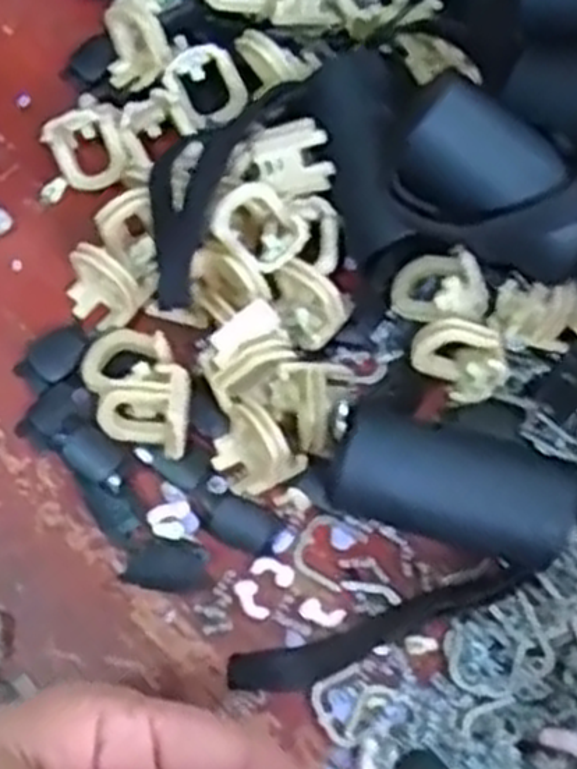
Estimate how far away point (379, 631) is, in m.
0.28
